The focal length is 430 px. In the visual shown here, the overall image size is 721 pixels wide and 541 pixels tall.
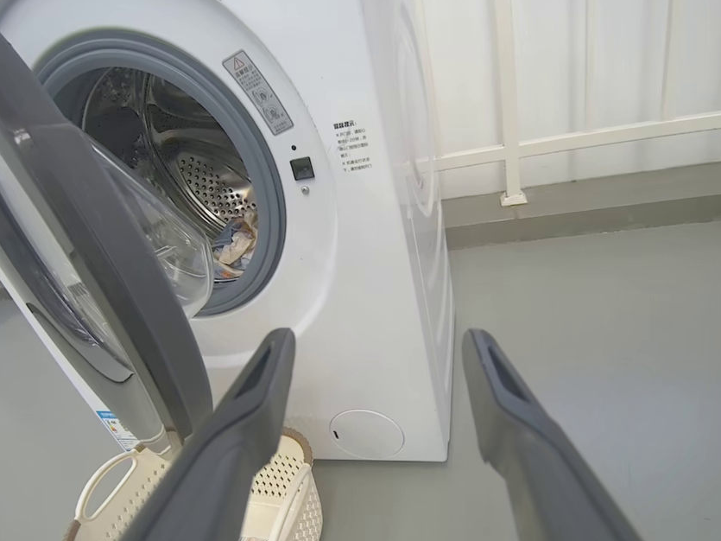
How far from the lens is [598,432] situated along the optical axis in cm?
58.8

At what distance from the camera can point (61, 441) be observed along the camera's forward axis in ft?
2.743

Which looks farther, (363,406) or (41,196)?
(363,406)

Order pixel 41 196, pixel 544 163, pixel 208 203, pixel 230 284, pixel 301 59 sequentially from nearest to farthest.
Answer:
pixel 41 196, pixel 301 59, pixel 230 284, pixel 208 203, pixel 544 163

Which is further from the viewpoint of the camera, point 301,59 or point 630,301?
point 630,301

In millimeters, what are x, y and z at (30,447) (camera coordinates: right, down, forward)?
(-668, 358, 842)

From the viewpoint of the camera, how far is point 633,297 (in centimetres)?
85.1

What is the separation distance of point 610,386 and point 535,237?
0.577 meters

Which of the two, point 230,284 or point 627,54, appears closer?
point 230,284

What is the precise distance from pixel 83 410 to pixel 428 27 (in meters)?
1.166

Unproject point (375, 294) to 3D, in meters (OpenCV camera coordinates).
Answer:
(0.015, 0.026, 0.459)

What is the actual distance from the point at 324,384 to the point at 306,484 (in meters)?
0.117

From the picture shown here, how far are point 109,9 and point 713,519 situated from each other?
80.6 cm

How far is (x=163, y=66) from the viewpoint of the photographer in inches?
15.58

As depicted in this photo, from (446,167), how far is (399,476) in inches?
31.80

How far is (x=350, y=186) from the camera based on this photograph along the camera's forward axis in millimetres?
405

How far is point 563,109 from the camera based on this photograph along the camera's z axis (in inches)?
42.03

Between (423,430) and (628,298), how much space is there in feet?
1.862

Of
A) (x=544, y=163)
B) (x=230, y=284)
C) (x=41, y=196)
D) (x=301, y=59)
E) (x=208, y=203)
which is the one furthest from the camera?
(x=544, y=163)

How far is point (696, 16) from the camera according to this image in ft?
3.031

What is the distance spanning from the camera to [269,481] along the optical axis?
22.37 inches

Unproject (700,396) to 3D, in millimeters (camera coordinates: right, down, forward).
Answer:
(491, 182, 600)

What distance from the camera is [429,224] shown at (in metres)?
0.579
